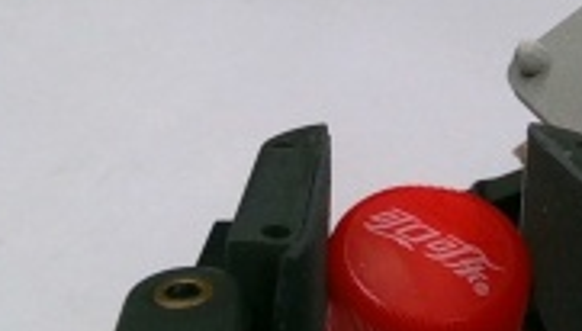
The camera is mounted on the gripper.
Q1. Which is closer to where the photo was taken from, pixel <49, 11> or pixel <464, 207>?
Options: pixel <464, 207> | pixel <49, 11>
A1. pixel <464, 207>

Q2. Work out how far the red cap located at <426, 284> is from the camera's viewpoint.
Options: 7.6 inches | 1.7 inches | 16.2 inches | 3.5 inches
A2. 3.5 inches

Q3. What's the depth of pixel <419, 200> in this frame?
Options: 6.2 inches | 4.0 inches
A3. 4.0 inches

Q4. Does pixel <213, 313> sit beyond the 5 inches mark from the camera?
Options: No | Yes
A4. No

